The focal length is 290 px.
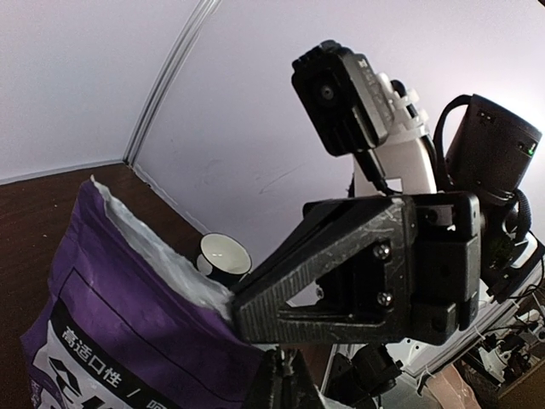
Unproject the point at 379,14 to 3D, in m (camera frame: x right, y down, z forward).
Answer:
(0.209, -0.416, 0.479)

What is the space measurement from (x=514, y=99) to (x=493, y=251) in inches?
19.28

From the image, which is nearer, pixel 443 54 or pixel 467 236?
pixel 467 236

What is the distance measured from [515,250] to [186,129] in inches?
27.76

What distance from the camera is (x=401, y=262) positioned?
0.110 meters

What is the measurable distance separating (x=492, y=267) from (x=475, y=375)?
1.145 m

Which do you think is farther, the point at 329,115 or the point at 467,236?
the point at 329,115

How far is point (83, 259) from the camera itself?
0.330 feet

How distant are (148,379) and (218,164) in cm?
61.0

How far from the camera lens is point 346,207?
5.17 inches

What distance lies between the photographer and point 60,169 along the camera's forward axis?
1.695 feet

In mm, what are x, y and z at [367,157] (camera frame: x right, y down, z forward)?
(42, -27, 133)

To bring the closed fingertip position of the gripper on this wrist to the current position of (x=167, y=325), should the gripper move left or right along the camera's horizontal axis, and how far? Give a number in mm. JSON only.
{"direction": "left", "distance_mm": 45}

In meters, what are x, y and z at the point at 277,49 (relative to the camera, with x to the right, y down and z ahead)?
(-0.006, -0.362, 0.566)

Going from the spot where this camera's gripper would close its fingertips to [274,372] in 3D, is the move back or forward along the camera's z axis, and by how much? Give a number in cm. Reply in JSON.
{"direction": "back", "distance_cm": 1.7}

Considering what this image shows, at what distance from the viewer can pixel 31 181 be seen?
42.9 centimetres

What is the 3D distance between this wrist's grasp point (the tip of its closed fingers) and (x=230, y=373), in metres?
0.024

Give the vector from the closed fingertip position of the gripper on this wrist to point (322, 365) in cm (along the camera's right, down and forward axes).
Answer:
(8.5, 25.6, 42.7)

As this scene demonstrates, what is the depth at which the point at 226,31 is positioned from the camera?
23.18 inches

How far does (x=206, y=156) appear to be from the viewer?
2.230ft

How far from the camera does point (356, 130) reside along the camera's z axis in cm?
11.9

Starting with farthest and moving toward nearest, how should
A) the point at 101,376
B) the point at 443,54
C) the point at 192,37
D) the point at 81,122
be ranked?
the point at 192,37 → the point at 81,122 → the point at 443,54 → the point at 101,376

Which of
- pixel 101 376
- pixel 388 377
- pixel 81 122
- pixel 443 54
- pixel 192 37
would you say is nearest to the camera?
pixel 101 376

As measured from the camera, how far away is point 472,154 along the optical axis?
148 mm

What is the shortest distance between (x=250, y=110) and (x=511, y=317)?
0.795 meters

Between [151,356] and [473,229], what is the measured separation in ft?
0.478
